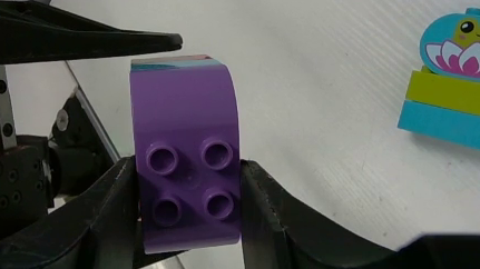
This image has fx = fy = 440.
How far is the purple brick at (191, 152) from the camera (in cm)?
13.4
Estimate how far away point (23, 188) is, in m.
0.196
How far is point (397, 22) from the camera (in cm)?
31.2
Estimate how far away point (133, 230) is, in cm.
12.6
